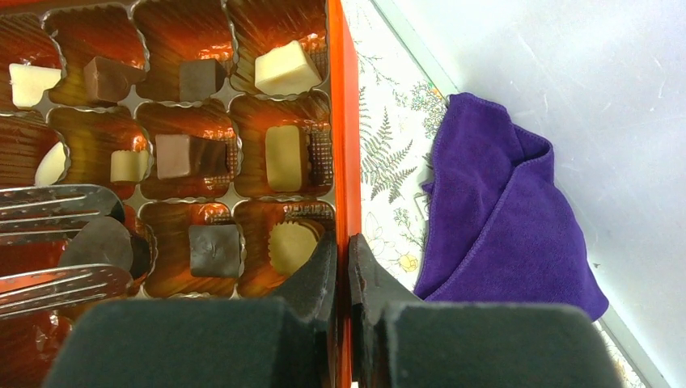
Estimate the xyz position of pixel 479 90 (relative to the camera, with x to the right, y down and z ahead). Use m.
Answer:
(0.144, -0.116, 0.376)

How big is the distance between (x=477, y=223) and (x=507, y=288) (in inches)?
2.42

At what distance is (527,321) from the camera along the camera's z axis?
0.033 meters

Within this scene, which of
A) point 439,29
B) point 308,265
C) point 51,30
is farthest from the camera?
point 439,29

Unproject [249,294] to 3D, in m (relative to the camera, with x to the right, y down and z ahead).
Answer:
(-0.047, 0.047, 0.169)

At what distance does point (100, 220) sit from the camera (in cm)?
15.9

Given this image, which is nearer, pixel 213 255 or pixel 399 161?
pixel 213 255

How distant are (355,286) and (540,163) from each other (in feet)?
1.082

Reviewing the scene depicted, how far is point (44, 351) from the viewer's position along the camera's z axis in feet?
0.535

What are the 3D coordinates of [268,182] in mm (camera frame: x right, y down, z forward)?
(-38, -8, 170)

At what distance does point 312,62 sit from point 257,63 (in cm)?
2.6

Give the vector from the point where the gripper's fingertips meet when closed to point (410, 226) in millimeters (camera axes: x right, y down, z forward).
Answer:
(63, 9, 189)

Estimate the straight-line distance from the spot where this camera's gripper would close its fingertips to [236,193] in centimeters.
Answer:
5.7

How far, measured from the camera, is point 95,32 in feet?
0.544

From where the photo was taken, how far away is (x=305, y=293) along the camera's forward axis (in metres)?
0.083

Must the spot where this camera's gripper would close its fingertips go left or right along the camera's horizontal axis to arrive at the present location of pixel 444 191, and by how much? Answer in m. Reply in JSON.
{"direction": "right", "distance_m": 0.093}

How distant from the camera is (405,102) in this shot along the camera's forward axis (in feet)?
1.184

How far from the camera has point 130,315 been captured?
33 millimetres

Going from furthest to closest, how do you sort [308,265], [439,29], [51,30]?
1. [439,29]
2. [51,30]
3. [308,265]

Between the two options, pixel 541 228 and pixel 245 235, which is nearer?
pixel 245 235

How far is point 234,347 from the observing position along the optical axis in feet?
0.103

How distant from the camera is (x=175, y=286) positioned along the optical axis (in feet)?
0.563

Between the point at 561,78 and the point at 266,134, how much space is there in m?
0.271

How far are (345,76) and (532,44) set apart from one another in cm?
25.4

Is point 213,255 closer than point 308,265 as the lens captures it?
No

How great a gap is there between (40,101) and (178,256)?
0.097m

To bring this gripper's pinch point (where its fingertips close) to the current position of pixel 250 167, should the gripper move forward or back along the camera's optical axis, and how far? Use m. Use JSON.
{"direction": "forward", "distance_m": 0.021}
